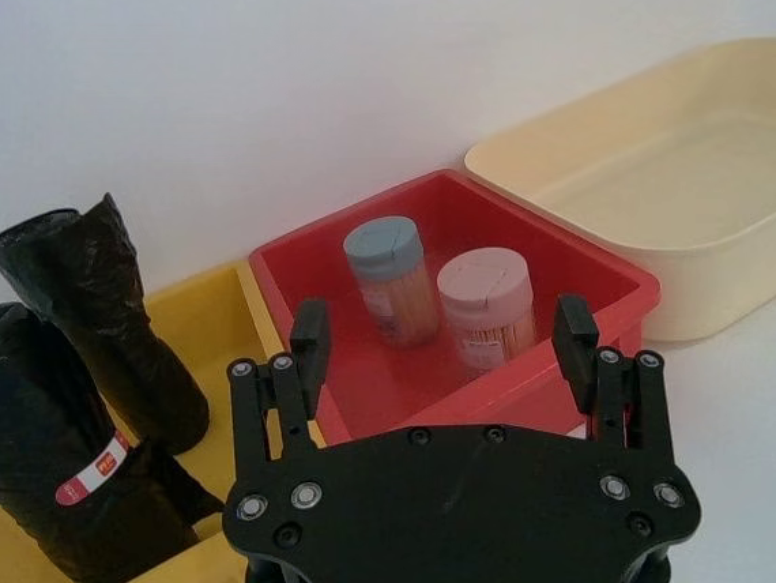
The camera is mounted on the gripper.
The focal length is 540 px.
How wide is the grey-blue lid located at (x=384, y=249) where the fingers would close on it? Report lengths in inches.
1.9 in
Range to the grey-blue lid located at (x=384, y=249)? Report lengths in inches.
13.3 in
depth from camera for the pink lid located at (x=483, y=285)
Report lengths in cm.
28.2 cm
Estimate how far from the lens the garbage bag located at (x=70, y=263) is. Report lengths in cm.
27.1 cm
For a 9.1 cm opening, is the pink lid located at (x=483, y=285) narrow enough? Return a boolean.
true
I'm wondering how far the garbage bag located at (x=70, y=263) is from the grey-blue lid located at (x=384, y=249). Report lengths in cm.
16.9 cm
